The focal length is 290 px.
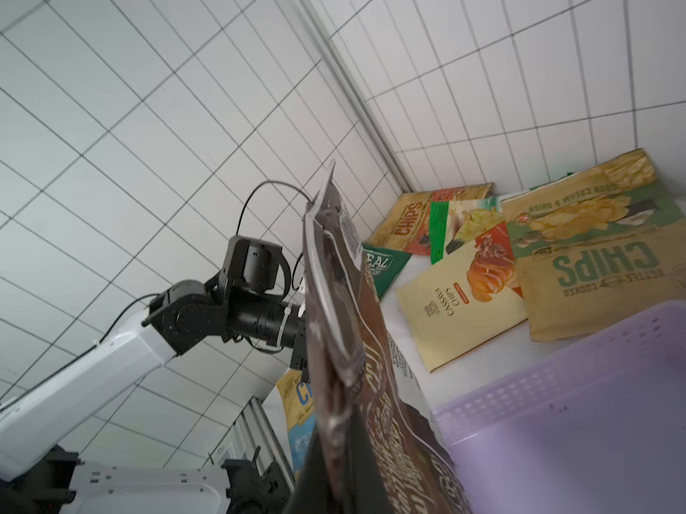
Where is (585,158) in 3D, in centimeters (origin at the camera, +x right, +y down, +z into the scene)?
(43.1, -16.4, 51.9)

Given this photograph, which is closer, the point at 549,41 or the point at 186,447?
the point at 549,41

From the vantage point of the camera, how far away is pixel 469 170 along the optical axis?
71.6 centimetres

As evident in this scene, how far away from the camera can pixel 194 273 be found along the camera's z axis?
0.649 meters

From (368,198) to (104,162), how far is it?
0.627m

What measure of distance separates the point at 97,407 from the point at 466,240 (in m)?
0.674

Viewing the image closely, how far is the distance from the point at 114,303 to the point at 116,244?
11.3 centimetres

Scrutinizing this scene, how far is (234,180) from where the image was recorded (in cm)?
66.6

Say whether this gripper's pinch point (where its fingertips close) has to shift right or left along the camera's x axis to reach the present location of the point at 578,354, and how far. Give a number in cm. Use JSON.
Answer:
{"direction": "right", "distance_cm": 28.0}

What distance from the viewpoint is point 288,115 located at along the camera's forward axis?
70.9 centimetres

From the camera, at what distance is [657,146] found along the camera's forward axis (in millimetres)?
439

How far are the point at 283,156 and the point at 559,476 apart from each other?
0.726 meters

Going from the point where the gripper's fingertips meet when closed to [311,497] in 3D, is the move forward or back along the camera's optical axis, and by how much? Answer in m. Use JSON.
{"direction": "back", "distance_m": 0.036}

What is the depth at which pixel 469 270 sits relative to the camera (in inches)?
22.88

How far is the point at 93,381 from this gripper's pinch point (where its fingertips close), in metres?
0.359

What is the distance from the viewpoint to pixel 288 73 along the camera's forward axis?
69.3cm

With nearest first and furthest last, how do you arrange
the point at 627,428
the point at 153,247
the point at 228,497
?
the point at 627,428 < the point at 228,497 < the point at 153,247

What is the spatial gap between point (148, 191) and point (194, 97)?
0.205 m

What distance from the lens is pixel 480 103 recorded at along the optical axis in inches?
22.47

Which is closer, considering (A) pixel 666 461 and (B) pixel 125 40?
(A) pixel 666 461

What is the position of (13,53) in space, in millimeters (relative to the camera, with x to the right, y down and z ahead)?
(-533, -307, 456)

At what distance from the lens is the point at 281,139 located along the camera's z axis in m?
0.709

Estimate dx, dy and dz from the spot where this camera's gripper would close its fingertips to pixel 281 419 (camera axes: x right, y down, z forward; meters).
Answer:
(-0.144, 0.302, 0.573)

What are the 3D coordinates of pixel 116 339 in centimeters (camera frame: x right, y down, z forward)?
(-25.6, 8.7, 32.2)

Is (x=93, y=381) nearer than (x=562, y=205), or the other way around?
(x=93, y=381)

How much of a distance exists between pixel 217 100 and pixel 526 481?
2.634 ft

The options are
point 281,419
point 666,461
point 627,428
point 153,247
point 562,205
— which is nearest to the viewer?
point 666,461
